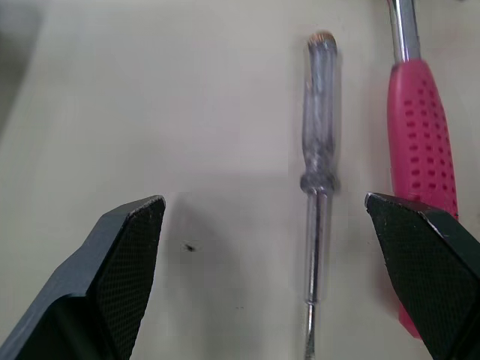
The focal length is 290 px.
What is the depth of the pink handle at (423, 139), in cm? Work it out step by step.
Actual size: about 2.0 cm
Opposite edges: (389, 144), (448, 137)
Apparent size = sqrt((448 - 389)^2 + (144 - 137)^2) = 59 px
Distance = focal length * actual size / apparent size = 290 * 2.0 / 59 = 9.8 cm
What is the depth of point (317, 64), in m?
0.118
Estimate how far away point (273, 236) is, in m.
0.101
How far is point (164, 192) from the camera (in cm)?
10.6
